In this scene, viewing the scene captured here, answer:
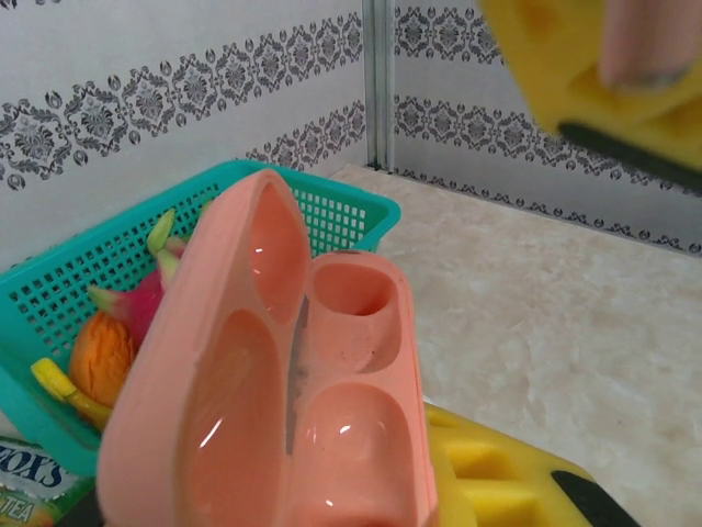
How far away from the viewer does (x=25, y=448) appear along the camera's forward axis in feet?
1.14

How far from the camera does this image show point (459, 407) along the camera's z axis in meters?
0.37

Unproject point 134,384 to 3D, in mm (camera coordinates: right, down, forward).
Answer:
(-23, 13, 47)

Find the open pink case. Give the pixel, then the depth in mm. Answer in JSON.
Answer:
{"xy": [297, 406], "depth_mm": 62}

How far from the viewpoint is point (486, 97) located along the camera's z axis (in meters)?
0.65

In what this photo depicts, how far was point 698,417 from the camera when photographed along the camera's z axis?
0.35 metres

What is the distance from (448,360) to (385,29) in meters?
0.54

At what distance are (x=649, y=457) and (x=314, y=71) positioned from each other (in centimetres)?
59.6

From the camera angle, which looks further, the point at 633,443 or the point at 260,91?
the point at 260,91

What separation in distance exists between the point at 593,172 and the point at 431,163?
0.851 feet

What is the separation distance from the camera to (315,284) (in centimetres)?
8.4

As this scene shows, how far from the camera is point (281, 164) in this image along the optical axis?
64.1cm

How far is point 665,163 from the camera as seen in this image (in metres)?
0.07

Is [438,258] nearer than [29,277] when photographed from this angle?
No

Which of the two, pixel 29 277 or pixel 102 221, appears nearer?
pixel 29 277

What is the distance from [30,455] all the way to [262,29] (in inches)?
20.07

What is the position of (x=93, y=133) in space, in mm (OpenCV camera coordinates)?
(-247, -132, 422)

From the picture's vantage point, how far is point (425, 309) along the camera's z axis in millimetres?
471
